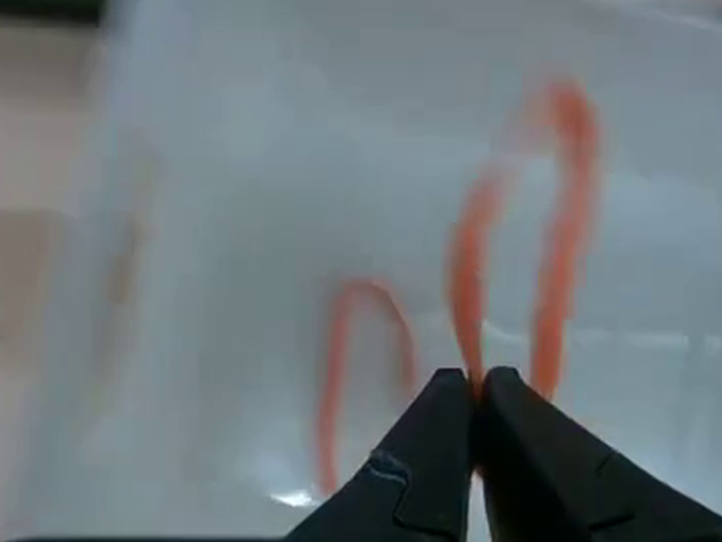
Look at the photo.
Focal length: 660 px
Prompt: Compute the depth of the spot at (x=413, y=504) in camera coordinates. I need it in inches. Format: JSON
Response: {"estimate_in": 2.5}

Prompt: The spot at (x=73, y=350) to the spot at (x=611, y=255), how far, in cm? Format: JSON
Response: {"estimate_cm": 15.0}

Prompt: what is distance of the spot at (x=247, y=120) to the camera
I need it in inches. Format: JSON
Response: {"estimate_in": 7.3}

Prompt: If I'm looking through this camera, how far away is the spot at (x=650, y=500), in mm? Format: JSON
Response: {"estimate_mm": 61}

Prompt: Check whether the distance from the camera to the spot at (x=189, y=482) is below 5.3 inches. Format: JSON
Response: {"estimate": false}

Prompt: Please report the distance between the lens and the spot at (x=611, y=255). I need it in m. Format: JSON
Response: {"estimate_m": 0.184}

